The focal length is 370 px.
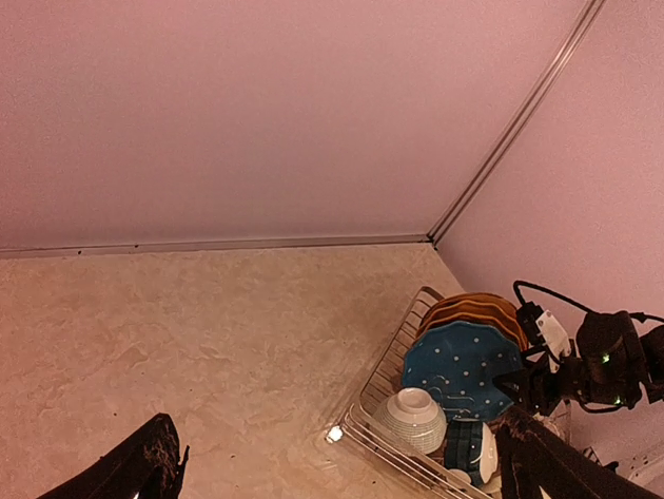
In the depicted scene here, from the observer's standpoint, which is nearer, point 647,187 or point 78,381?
point 78,381

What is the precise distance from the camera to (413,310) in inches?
29.98

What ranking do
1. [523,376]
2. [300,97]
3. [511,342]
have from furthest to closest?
[300,97], [511,342], [523,376]

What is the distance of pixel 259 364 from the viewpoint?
1.738ft

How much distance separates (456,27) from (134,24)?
20.35 inches

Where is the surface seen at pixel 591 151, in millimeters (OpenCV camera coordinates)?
(594, -225, 689)

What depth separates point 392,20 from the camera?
0.501m

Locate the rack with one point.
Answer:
[389,361]

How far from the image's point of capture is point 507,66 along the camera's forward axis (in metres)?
0.678

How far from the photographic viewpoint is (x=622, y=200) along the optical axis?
637mm

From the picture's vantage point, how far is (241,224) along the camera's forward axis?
2.282ft

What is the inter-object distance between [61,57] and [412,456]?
0.673 meters

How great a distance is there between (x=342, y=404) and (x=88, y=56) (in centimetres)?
60.0

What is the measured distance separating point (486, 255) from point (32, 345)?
998 mm

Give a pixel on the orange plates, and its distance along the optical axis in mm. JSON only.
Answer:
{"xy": [473, 309], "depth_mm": 548}

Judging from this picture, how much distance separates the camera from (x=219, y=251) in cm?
65.7

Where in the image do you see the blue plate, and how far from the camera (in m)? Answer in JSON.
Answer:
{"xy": [457, 366], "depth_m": 0.514}

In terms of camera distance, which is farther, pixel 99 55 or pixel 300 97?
pixel 300 97

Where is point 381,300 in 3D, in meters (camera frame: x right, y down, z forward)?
(0.099, 0.103, 0.749)

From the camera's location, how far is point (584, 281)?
0.717 m

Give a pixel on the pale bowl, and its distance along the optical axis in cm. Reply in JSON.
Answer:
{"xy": [414, 416], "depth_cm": 44.5}
